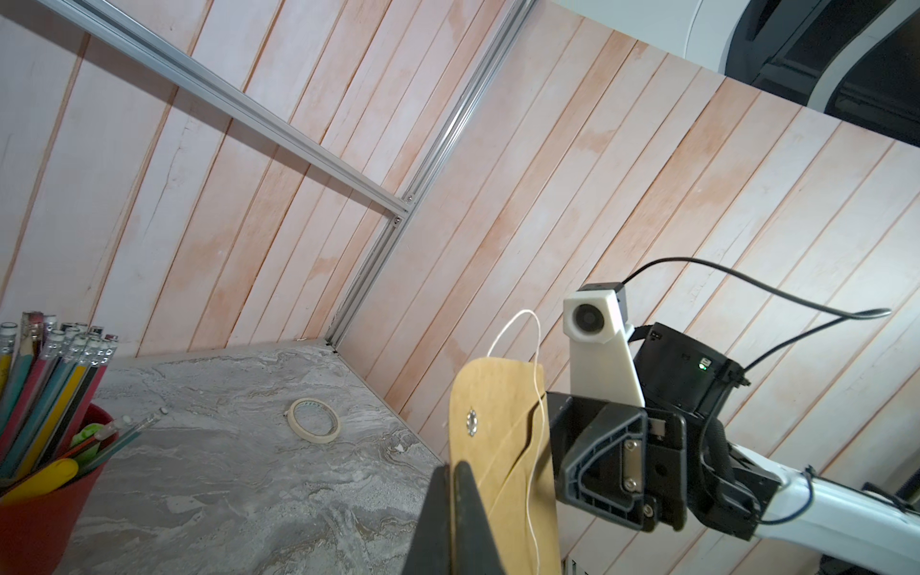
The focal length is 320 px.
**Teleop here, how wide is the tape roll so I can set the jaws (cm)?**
9.4 cm.

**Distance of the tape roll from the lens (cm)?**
51.9 cm.

